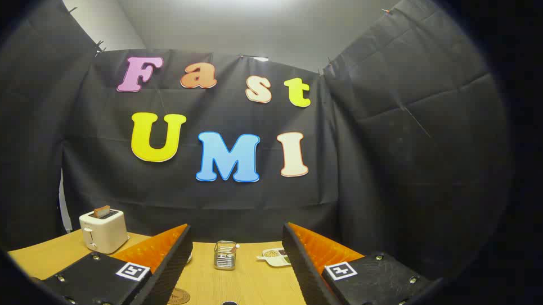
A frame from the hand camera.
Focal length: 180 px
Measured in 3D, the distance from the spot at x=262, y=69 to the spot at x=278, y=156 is 72 cm.
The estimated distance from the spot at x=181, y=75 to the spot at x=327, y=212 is 132 cm.
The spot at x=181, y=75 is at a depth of 102 cm.
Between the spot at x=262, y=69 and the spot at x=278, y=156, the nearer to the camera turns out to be the spot at x=278, y=156.
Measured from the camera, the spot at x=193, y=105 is 98 cm away.
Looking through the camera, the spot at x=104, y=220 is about 40 cm away.
